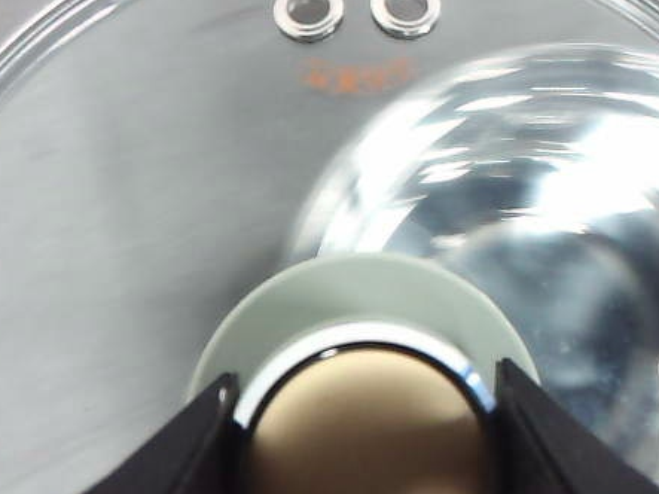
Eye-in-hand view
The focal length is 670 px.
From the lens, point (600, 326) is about 34 centimetres away.
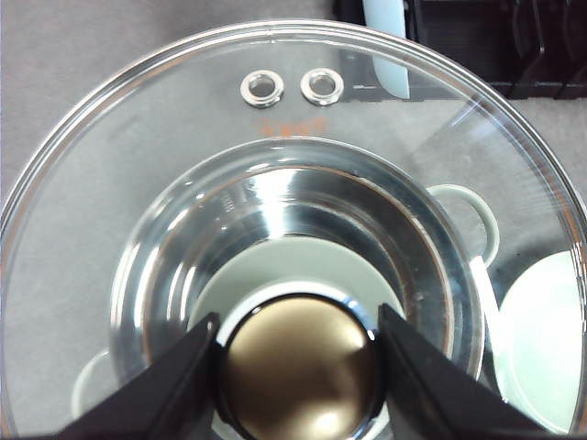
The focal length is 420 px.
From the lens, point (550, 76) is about 45 centimetres away.
